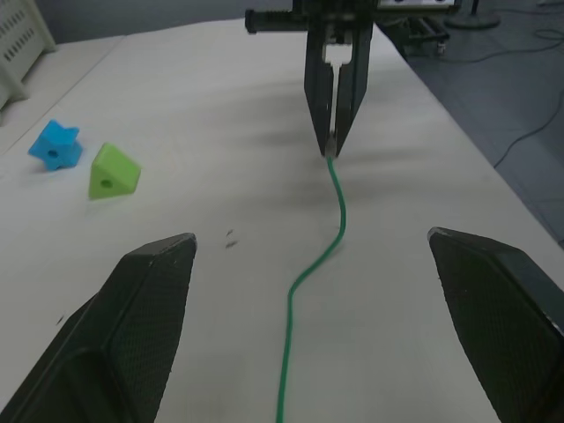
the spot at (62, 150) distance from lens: 0.283 m.
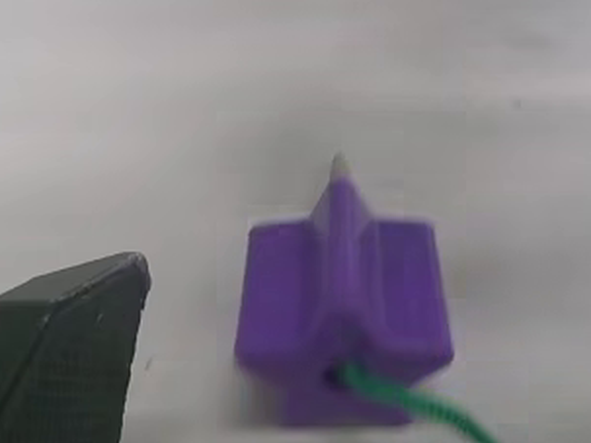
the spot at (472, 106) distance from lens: 0.189 m.
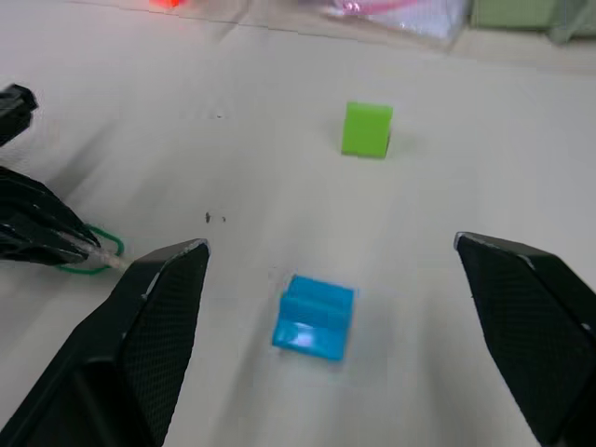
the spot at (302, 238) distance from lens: 0.196 m.
